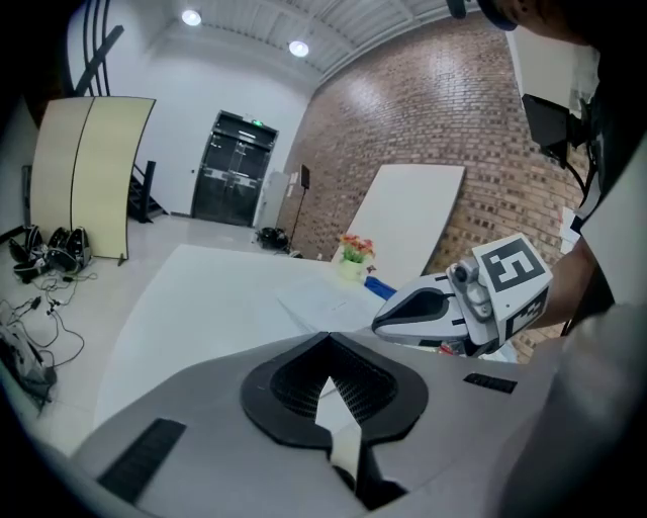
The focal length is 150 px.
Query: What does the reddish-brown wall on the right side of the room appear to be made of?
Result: Brick
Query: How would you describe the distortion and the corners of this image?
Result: Wide-angle distortion with dark corners
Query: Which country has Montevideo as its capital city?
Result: Uruguay
Query: What depth does the camera see the surface at (320, 299) at? Use cm.
Result: Approx. 41.6 cm.
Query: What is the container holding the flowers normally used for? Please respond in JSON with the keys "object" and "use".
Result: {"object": "vase", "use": "holding and displaying flowers"}
